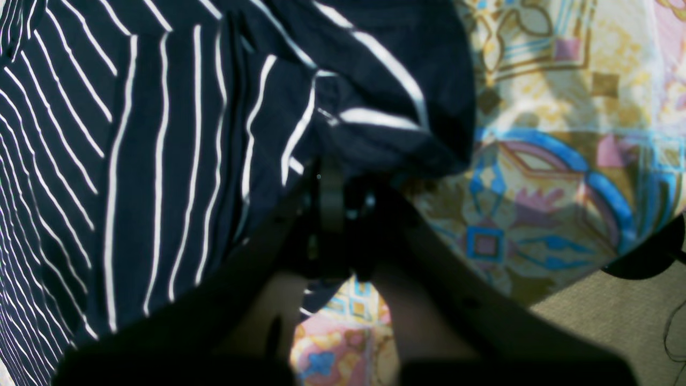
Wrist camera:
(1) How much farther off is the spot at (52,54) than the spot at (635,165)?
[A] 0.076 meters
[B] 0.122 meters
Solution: [B]
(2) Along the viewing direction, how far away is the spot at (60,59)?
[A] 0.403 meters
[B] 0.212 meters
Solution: [B]
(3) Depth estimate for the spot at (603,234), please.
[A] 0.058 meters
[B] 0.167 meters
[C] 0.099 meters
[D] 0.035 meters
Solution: [C]
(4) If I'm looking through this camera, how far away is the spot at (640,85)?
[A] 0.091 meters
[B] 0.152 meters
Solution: [A]
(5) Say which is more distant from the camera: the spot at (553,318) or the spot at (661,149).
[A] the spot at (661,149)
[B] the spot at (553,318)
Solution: [B]
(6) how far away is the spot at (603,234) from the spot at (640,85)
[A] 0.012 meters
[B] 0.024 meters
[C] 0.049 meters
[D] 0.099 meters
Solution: [C]
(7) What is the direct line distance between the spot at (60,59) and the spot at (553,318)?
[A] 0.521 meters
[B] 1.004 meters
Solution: [B]
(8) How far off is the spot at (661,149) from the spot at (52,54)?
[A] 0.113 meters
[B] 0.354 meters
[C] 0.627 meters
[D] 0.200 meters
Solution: [B]
